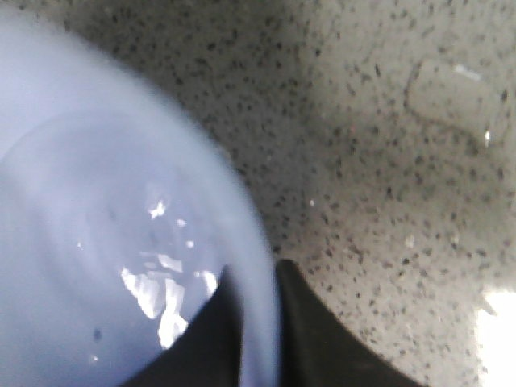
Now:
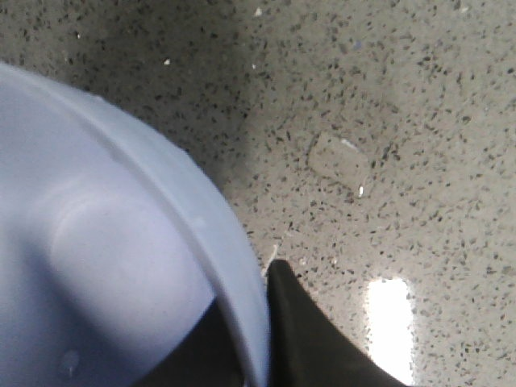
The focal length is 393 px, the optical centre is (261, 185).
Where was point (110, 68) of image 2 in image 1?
[154, 19]
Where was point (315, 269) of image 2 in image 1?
[428, 252]
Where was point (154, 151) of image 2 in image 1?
moved
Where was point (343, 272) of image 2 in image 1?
[469, 255]
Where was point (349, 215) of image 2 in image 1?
[473, 172]
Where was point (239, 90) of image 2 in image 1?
[307, 20]
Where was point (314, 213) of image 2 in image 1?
[420, 173]
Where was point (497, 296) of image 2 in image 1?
out of view
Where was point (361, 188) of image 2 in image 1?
[488, 131]
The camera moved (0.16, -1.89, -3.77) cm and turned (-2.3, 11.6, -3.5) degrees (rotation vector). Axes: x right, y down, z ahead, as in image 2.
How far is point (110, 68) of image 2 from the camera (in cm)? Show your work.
Match in image 1: (154, 19)
Lens distortion: small
With the camera's turn undone = (154, 19) rotated by (2.3, -11.6, 3.5) degrees = (72, -24)
Disparity in y = -24 - 68 = -92 px
Pixels from centre = -24 - 185 = -209 px
Depth = (focal length × move down - pixels from centre × move ahead) / disparity = (393 × (-1.89) - (-209) × (-3.77)) / (-92) = (-742.77 - 787.93) / (-92) = -1530.7 / (-92) = 16.6 cm
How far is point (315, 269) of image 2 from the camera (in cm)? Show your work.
Match in image 1: (428, 252)
Lens distortion: small
With the camera's turn undone = (428, 252) rotated by (2.3, -11.6, 3.5) degrees = (336, 239)
Disparity in y = 239 - 269 = -30 px
Pixels from centre = 239 - 185 = 54 px
Depth = (focal length × move down - pixels from centre × move ahead) / disparity = (393 × (-1.89) - 54 × (-3.77)) / (-30) = (-742.77 - (-203.58)) / (-30) = -539.19 / (-30) = 18.0 cm
